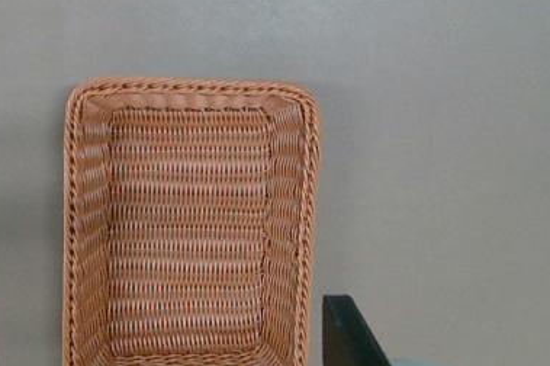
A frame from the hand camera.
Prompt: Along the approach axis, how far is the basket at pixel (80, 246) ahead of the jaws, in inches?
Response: 14.9 in.

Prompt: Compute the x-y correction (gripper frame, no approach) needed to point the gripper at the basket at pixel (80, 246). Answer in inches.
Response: Left by 3.9 in / down by 5.0 in.

